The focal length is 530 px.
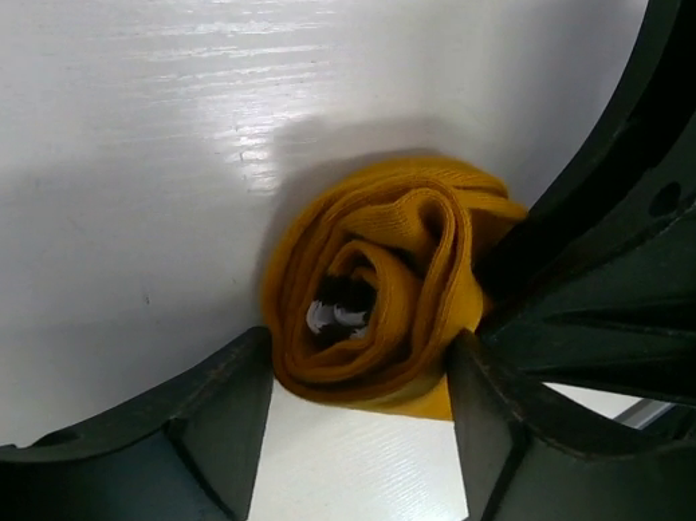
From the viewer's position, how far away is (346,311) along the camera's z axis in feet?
0.474

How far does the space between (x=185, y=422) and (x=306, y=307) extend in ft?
0.205

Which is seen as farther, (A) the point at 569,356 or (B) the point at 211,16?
(A) the point at 569,356

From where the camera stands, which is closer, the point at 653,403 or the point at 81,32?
the point at 81,32

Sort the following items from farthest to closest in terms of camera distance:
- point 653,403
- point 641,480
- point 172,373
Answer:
point 653,403, point 172,373, point 641,480

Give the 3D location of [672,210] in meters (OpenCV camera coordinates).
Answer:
(0.072, -0.011, 0.112)

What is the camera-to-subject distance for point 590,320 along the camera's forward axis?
0.442 feet

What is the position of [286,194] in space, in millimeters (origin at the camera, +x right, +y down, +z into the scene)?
(-16, -17, 136)

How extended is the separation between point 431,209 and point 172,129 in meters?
0.062

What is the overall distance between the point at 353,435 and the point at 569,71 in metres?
0.151

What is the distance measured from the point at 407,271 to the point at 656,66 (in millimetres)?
85

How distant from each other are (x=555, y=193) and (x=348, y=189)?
0.208 ft

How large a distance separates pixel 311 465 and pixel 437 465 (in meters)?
0.079

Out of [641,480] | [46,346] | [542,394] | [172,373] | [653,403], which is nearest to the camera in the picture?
[641,480]

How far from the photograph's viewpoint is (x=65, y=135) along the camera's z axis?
0.342 feet

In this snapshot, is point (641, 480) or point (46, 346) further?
point (46, 346)

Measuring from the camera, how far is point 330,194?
0.458 ft

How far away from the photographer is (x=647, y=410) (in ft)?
1.224

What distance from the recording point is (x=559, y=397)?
0.088 metres

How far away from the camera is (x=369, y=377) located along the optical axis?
135 mm

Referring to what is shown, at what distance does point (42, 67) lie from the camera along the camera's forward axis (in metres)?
0.098

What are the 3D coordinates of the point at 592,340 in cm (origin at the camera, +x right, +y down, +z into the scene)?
(6.6, 2.2, 13.8)

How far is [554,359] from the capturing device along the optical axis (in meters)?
0.142
